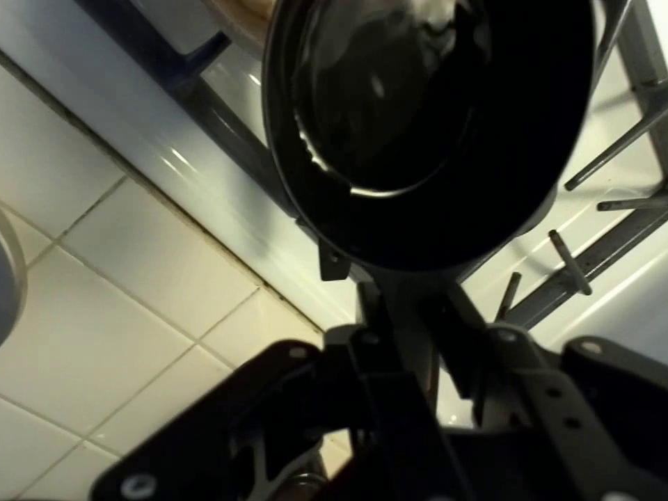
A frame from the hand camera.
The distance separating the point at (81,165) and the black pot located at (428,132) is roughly 7.9 in.
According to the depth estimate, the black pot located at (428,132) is 6.8 in from the camera.
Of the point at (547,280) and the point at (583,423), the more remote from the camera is the point at (547,280).
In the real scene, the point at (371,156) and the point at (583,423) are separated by 4.2 in, point to point.
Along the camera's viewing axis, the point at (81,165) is 10.9 in out.
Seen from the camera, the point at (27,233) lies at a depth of 11.2 in.
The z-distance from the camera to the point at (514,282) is 16.6 in.
